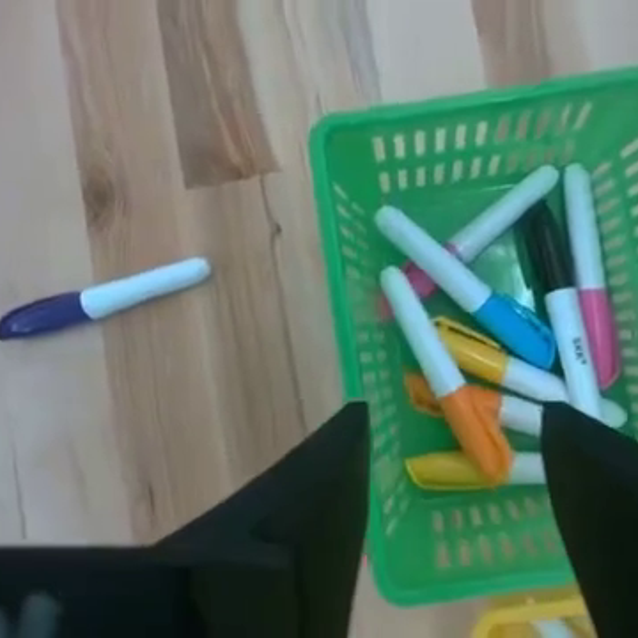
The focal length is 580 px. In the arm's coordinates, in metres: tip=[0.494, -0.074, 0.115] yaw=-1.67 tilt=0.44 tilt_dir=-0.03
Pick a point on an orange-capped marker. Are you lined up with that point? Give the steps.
Orange-capped marker: at (482, 442)
Going straight down, the gripper lands at: (438, 394)
Error right in the image ≈ 0.017 m
Error up in the image ≈ -0.017 m
Image right, in the arm's axes = (cos(yaw), sin(yaw)) = (cos(-1.67), sin(-1.67)) = (-0.099, -0.995)
Image up, in the arm's axes = (-sin(yaw), cos(yaw)) = (0.995, -0.099)
Move = error right × image right + error up × image up = 0.017 × (-0.099, -0.995) + (-0.017) × (0.995, -0.099) = (-0.019, -0.015) m
Goal = tip + move = (0.494, -0.074) + (-0.019, -0.015) = (0.475, -0.089) m
Length of the move = √((-0.019)² + (-0.015)²) = 0.024 m
Lined up (within 0.02 m)? 0.024 ≥ 0.02, so no
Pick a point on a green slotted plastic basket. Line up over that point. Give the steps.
Green slotted plastic basket: at (427, 156)
Going straight down, the gripper lands at: (438, 394)
Error right in the image ≈ -0.004 m
Error up in the image ≈ 0.085 m
Image right, in the arm's axes = (cos(yaw), sin(yaw)) = (cos(-1.67), sin(-1.67)) = (-0.099, -0.995)
Image up, in the arm's axes = (-sin(yaw), cos(yaw)) = (0.995, -0.099)
Move = error right × image right + error up × image up = -0.004 × (-0.099, -0.995) + 0.085 × (0.995, -0.099) = (0.085, -0.004) m
Goal = tip + move = (0.494, -0.074) + (0.085, -0.004) = (0.579, -0.078) m
Length of the move = √(0.085² + (-0.004)²) = 0.085 m
Lined up before the move (within 0.02 m)? 0.085 ≥ 0.02, so no
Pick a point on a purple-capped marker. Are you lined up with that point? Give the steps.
Purple-capped marker: at (62, 311)
Going straight down, the gripper lands at: (438, 394)
Error right in the image ≈ -0.151 m
Error up in the image ≈ 0.031 m
Image right, in the arm's axes = (cos(yaw), sin(yaw)) = (cos(-1.67), sin(-1.67)) = (-0.099, -0.995)
Image up, in the arm's axes = (-sin(yaw), cos(yaw)) = (0.995, -0.099)
Move = error right × image right + error up × image up = -0.151 × (-0.099, -0.995) + 0.031 × (0.995, -0.099) = (0.046, 0.147) m
Goal = tip + move = (0.494, -0.074) + (0.046, 0.147) = (0.540, 0.073) m
Length of the move = √(0.046² + 0.147²) = 0.154 m
Lined up (within 0.02 m)? 0.154 ≥ 0.02, so no
